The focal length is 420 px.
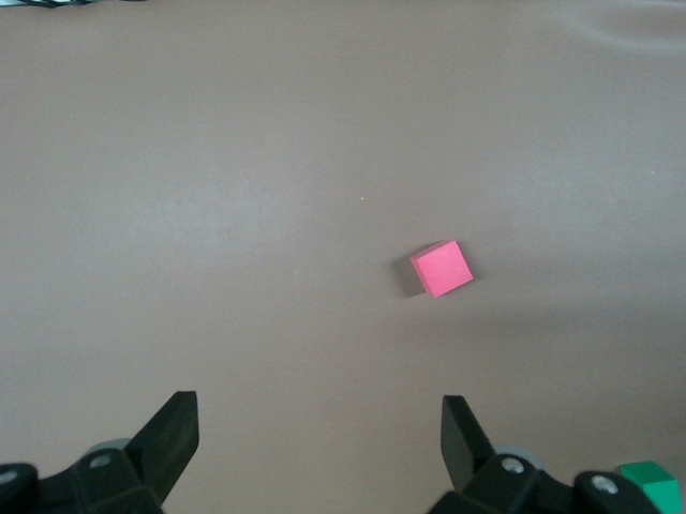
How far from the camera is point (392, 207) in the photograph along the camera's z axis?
0.621m

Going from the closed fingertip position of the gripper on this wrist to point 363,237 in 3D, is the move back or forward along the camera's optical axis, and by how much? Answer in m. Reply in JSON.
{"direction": "forward", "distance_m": 0.459}

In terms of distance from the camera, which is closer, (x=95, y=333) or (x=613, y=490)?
(x=613, y=490)

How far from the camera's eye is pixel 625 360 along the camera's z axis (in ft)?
2.072

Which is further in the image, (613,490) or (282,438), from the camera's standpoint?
(282,438)

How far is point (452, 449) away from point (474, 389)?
0.538 m

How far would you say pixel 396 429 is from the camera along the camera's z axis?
0.641 m

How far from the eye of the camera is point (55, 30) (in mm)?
610

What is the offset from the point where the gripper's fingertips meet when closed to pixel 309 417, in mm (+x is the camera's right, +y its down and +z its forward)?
(-47, 178, 477)

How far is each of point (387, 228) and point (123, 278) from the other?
0.408 meters

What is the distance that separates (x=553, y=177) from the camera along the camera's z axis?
61.5 centimetres

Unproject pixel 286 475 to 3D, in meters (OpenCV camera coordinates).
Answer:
(-0.093, 0.336, 0.647)

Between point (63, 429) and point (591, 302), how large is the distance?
2.757 feet

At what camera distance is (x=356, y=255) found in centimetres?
62.5

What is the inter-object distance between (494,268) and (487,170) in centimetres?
14.6

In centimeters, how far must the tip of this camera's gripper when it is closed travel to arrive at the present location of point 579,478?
9.3

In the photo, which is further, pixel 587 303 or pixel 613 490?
pixel 587 303

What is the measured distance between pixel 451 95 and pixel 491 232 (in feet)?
0.693

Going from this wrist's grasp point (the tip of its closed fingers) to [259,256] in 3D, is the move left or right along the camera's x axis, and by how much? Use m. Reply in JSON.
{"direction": "left", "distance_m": 0.120}

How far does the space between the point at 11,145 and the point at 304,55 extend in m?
0.462

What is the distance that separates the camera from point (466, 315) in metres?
0.629

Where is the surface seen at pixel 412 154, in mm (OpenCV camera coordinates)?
(98, -159, 616)

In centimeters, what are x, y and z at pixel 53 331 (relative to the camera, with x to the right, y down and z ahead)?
(-45.3, 10.8, 63.6)

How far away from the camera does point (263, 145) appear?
0.617 meters

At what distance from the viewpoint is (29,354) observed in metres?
0.639
